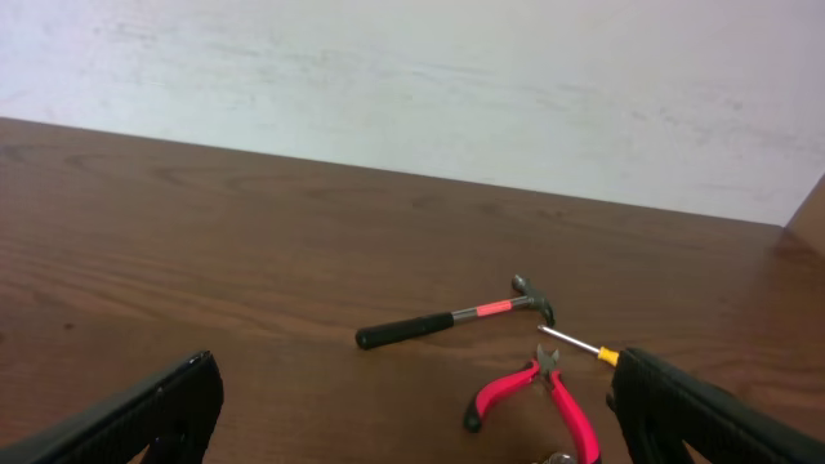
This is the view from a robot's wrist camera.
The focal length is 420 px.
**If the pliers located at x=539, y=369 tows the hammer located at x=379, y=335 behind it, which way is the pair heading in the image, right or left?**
right

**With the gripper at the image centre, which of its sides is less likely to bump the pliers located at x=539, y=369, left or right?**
left

